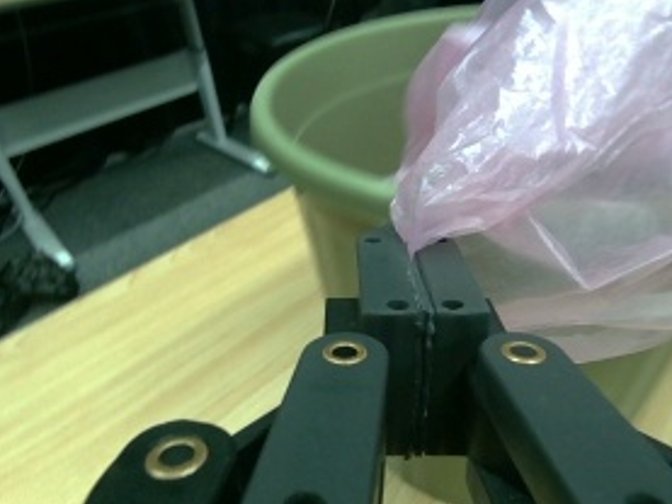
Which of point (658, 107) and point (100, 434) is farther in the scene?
point (100, 434)

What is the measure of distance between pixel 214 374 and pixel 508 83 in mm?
294

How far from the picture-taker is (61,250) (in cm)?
159.1

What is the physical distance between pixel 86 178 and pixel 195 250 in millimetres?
1756

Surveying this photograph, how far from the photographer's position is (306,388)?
66mm

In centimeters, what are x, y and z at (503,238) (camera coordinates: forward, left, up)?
(10.6, -3.4, 0.3)

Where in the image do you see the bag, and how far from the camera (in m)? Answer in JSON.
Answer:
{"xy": [646, 144], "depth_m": 0.101}

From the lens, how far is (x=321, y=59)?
0.870 feet

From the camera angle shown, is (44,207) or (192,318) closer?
(192,318)

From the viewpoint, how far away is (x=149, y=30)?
1.901 m

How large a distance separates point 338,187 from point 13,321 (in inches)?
58.47

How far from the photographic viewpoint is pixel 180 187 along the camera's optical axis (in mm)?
1894

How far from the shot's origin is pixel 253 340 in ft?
1.248

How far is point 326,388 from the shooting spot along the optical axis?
0.218 ft

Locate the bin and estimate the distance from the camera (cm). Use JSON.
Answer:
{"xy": [331, 129], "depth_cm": 28.0}

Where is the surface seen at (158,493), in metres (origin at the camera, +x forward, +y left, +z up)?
(0.054, 0.018, -0.025)

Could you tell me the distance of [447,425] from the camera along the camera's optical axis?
0.086 meters

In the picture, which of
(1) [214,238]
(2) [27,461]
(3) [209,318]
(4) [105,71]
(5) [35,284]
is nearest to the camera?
(2) [27,461]

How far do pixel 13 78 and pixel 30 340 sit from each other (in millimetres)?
1615
